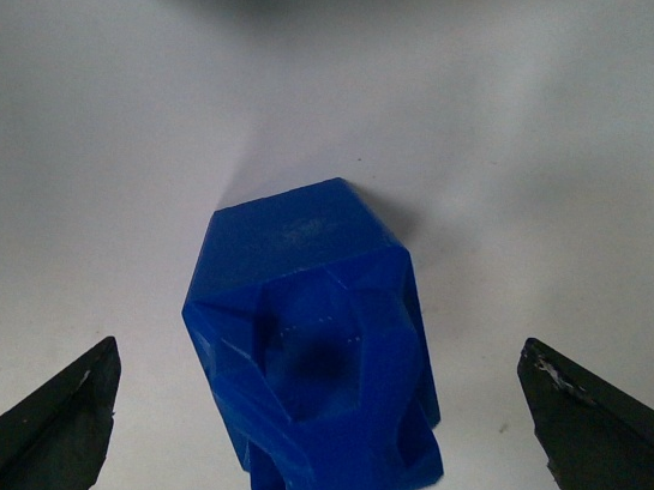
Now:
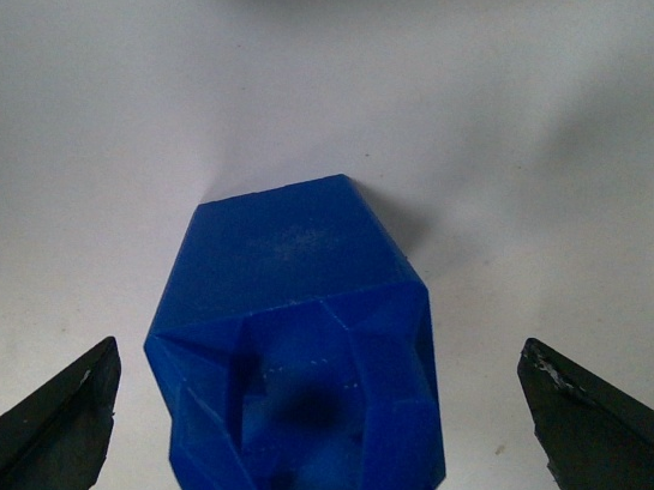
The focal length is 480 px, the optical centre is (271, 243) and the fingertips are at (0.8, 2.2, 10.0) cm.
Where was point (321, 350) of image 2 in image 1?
[327, 309]
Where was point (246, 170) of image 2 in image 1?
[256, 180]
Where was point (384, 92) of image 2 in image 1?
[372, 105]
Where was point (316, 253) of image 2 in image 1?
[318, 235]
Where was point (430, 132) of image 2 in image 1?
[414, 136]
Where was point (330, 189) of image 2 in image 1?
[328, 189]
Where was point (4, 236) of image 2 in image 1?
[44, 249]
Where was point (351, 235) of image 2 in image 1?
[346, 219]
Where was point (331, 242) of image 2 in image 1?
[331, 226]
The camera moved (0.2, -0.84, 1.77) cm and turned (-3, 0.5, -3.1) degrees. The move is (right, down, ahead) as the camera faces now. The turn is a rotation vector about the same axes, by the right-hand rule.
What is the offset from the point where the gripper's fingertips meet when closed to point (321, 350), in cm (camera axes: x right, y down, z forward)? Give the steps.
Match in image 1: (327, 309)
Lens distortion: small
Without the rotation = (327, 309) rotated by (3, -0.5, 3.1) degrees = (319, 286)
Parallax in y = 286 - 350 = -64 px
Pixels from centre = 286 - 243 = 43 px
Depth = (focal length * move down - pixels from centre * move ahead) / parallax = (480 * (-0.84) - 43 * 1.77) / (-64) = (-403.2 - 76.11) / (-64) = -479.31 / (-64) = 7.5 cm
Right of the camera = (x - centre x) * depth / focal length = (321 - 271) * 7.5 / 480 = 0.8 cm
Down from the camera = (y - centre y) * depth / focal length = (350 - 243) * 7.5 / 480 = 1.7 cm
From the fingertips = (right, down, depth) - fingertips = (0.8, 1.7, 7.5) - (0.8, 2.2, 10.0) = (0.0, -0.5, -2.5) cm
Would the fingertips close on that exact spot? maybe
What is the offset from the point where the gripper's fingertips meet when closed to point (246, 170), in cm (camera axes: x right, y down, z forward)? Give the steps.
Match in image 1: (256, 180)
Lens distortion: small
Without the rotation = (256, 180) rotated by (3, -0.5, 3.1) degrees = (256, 153)
Parallax in y = 153 - 170 = -17 px
Pixels from centre = 153 - 243 = -90 px
Depth = (focal length * move down - pixels from centre * move ahead) / parallax = (480 * (-0.84) - (-90) * 1.77) / (-17) = (-403.2 - (-159.3)) / (-17) = -243.9 / (-17) = 14.3 cm
Right of the camera = (x - centre x) * depth / focal length = (246 - 271) * 14.3 / 480 = -0.7 cm
Down from the camera = (y - centre y) * depth / focal length = (170 - 243) * 14.3 / 480 = -2.2 cm
From the fingertips = (right, down, depth) - fingertips = (-0.7, -2.2, 14.3) - (0.8, 2.2, 10.0) = (-1.5, -4.4, 4.3) cm
Would the fingertips close on that exact spot? no
